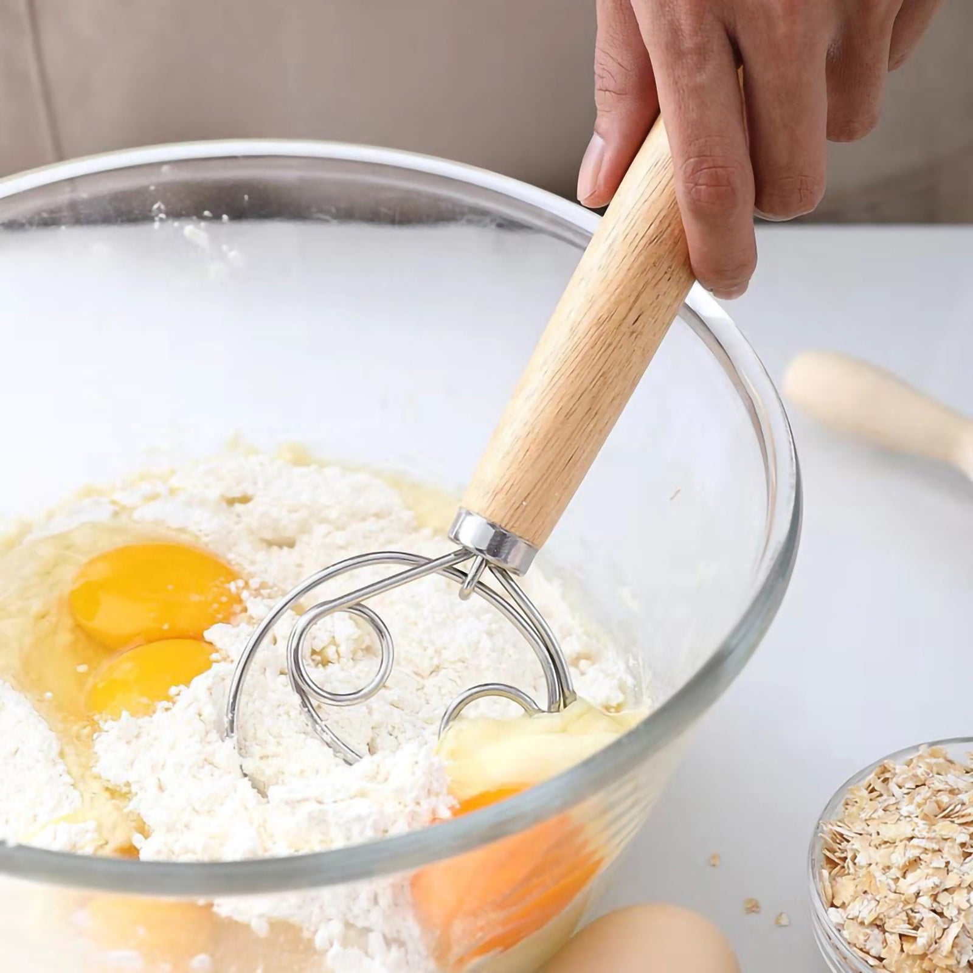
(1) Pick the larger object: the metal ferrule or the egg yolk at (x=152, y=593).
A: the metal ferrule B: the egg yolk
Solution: B
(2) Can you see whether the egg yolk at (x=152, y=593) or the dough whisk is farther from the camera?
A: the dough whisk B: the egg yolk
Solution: B
